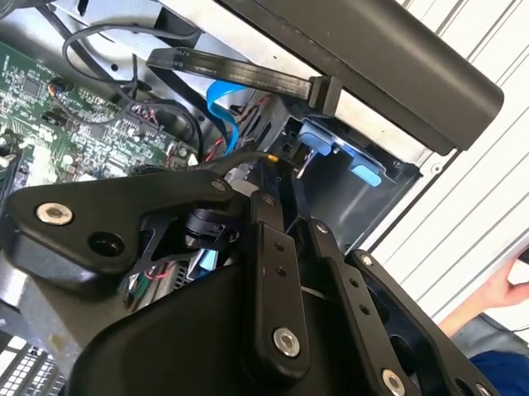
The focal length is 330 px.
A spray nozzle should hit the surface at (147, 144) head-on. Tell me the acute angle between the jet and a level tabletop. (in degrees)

89

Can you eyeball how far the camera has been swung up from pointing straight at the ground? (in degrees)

27

